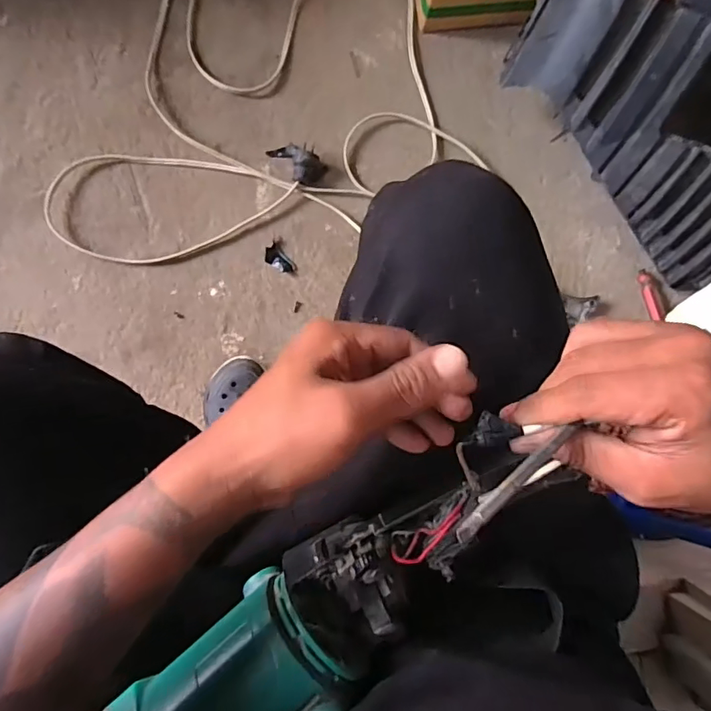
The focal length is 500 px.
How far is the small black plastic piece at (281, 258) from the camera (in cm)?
71.2
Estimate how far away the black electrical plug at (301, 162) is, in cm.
70.9
